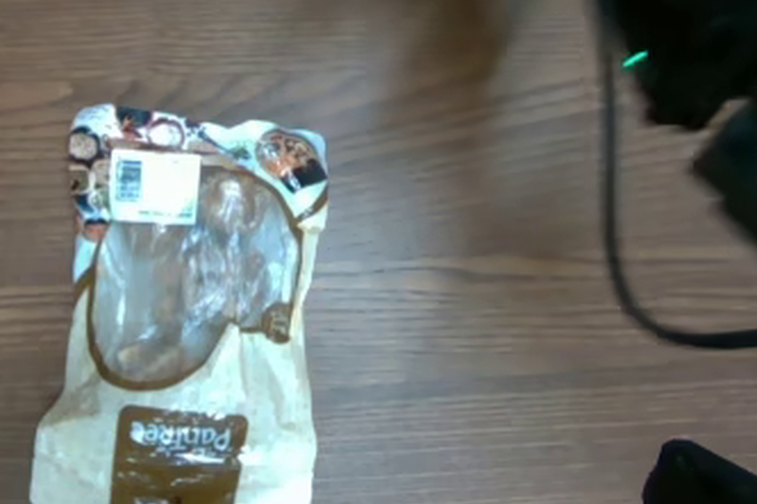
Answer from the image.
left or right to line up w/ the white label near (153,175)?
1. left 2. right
1. left
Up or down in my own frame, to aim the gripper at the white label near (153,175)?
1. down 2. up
1. down
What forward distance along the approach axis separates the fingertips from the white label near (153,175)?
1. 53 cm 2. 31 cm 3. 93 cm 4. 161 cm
2. 31 cm
